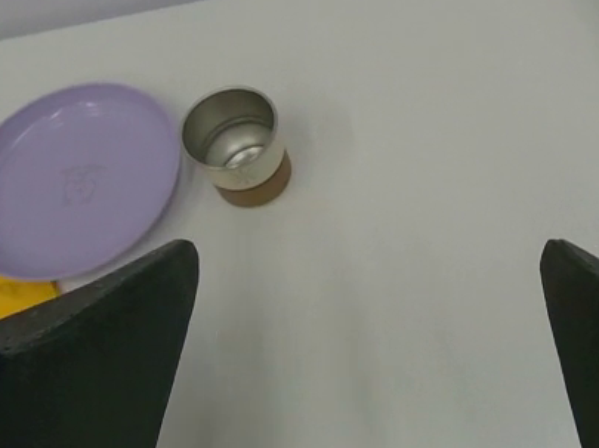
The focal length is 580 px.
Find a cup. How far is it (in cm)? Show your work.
Position in the image: (231, 126)
Endpoints: (219, 90), (250, 206)
Apparent span = √((250 − 219)² + (206 − 90)²) = 120 px
Actual span ≈ 9.9 cm
Distance from the camera = focal length × actual span / apparent span = 580 × 9.9 / 120 = 47.9 cm
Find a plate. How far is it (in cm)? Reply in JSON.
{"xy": [67, 185], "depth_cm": 52.9}
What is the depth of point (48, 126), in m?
0.56
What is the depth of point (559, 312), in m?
0.13
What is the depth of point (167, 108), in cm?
56.4
